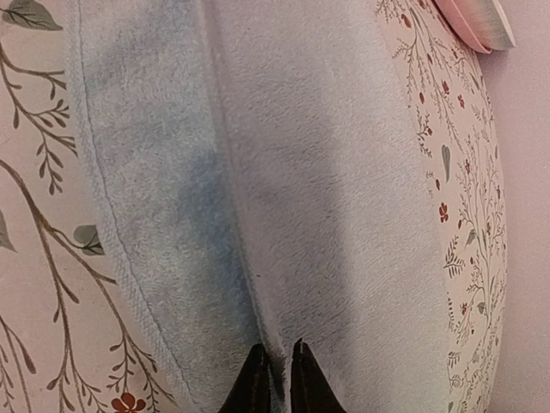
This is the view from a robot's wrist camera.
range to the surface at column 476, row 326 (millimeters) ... 253
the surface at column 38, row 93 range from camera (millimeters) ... 73
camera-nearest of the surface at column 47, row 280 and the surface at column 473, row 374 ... surface at column 47, row 280
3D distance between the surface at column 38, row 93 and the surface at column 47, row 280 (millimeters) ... 64
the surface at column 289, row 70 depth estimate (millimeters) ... 127
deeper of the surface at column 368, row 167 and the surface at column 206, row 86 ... surface at column 368, row 167
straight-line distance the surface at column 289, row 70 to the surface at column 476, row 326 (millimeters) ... 318
